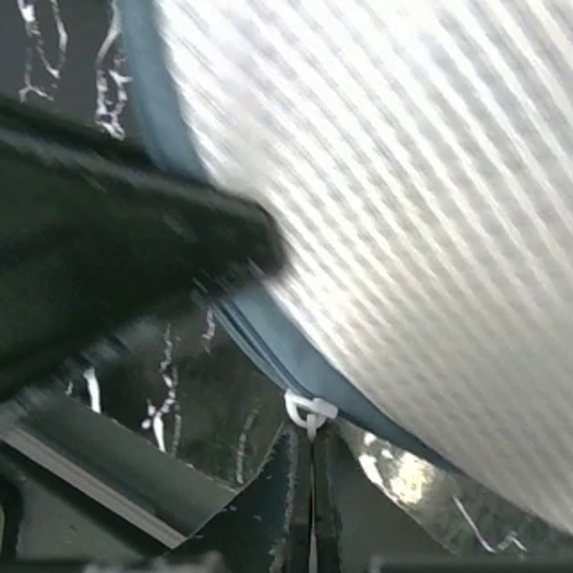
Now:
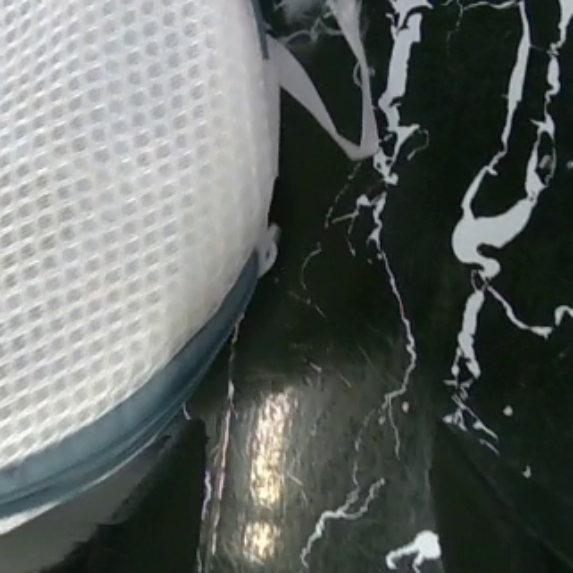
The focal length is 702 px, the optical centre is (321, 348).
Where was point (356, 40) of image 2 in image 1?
out of view
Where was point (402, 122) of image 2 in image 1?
out of view
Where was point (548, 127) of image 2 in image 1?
out of view
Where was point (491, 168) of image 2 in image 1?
out of view
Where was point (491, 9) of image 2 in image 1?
out of view
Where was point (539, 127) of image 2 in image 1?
out of view
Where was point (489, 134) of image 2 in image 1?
out of view
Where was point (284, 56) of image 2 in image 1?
out of view
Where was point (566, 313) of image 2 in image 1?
out of view
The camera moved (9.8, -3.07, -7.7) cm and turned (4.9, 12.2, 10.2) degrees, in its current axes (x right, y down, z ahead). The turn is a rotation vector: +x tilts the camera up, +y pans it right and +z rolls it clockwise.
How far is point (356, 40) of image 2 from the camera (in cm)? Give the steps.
Match in image 1: out of view, so can't triangulate
Depth by eye ≈ 21.2 cm
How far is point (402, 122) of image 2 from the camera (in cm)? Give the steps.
Match in image 1: out of view, so can't triangulate
Depth by eye ≈ 21.1 cm
